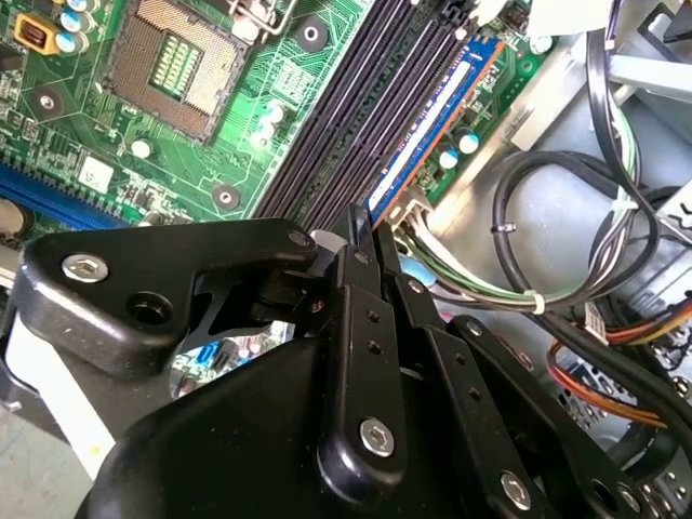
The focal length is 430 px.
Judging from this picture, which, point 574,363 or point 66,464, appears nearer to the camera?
point 66,464

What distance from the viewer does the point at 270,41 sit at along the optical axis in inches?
6.21

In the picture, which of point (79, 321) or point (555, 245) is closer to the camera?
point (79, 321)

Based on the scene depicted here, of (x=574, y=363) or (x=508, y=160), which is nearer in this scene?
(x=508, y=160)

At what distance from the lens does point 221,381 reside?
0.070 m

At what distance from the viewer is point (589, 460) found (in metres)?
0.084

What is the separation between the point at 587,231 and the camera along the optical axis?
21.4 cm

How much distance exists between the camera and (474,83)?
153mm

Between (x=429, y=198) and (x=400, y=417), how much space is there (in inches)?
5.36

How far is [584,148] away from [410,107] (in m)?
0.089

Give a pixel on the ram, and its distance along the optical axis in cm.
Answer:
[433,125], 15.7 cm

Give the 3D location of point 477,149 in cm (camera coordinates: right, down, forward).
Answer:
(5.8, -4.8, 18.8)

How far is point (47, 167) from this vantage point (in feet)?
0.588

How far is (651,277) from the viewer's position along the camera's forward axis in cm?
23.1

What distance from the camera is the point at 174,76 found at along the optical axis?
0.162 metres

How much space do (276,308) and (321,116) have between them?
0.090 meters

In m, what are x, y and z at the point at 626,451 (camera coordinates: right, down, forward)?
(0.131, 0.090, 0.197)

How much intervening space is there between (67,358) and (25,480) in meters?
0.158
